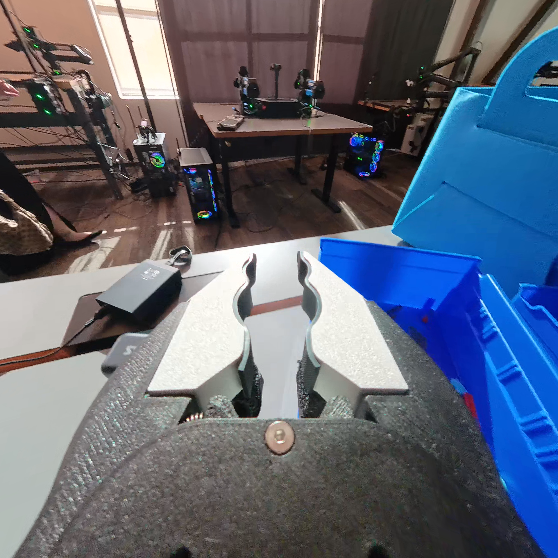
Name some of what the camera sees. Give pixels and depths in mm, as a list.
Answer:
- blue plastic parts bin (401,277): 347 mm

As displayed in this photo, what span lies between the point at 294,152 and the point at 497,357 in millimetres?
3744

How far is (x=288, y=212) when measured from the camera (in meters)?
2.32

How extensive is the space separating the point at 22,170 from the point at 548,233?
4.29 m

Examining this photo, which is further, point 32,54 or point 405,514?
point 32,54

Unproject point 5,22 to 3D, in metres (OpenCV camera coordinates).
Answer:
(-2.383, -2.231, 2.036)

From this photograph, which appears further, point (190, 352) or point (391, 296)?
point (391, 296)

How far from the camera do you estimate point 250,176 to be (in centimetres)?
298.8

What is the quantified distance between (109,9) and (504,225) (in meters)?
3.77

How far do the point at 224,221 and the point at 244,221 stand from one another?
0.18 meters

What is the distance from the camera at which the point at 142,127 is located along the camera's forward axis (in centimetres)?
211.0

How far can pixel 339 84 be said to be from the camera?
317.7 centimetres

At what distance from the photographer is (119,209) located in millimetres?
2260

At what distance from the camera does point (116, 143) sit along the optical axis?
2.54m

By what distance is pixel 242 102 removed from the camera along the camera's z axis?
1.96 m

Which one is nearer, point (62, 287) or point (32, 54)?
point (62, 287)

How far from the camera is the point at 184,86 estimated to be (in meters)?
2.56

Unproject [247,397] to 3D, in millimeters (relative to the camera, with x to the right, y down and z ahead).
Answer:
(-34, 130, 255)
